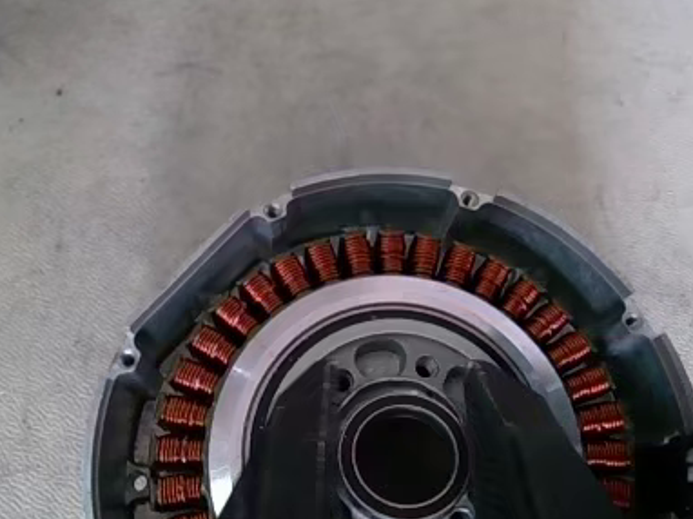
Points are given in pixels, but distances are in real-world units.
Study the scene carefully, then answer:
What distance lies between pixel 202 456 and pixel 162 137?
8.3cm

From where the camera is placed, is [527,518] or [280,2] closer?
[527,518]

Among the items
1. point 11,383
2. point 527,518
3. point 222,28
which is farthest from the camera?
point 222,28

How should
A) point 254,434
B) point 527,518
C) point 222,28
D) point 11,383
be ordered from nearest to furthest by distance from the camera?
point 527,518
point 254,434
point 11,383
point 222,28

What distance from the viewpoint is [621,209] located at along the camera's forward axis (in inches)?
6.22

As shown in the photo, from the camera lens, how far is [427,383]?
0.103m

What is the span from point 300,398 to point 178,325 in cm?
4.1

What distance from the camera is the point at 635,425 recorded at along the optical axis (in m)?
0.107

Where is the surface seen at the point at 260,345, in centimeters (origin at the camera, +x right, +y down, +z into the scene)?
(-1.3, 1.2, 10.3)

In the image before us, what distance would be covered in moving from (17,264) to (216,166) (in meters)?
0.046

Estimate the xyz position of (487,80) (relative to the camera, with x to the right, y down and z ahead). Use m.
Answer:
(0.033, -0.042, 0.169)

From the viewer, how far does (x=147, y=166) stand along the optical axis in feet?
0.508

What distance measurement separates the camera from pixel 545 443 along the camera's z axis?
0.077m

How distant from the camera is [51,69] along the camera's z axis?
0.533 ft

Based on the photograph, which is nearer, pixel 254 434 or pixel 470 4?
pixel 254 434

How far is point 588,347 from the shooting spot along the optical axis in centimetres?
10.8

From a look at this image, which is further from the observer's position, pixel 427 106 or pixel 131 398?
pixel 427 106

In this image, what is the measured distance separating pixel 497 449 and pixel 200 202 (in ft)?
0.310

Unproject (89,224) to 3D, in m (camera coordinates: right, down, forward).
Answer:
(-0.054, -0.007, 0.149)

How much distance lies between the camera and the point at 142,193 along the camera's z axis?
0.500 feet

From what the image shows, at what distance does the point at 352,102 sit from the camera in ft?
0.539

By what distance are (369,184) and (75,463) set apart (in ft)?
0.248

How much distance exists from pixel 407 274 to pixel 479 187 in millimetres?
56
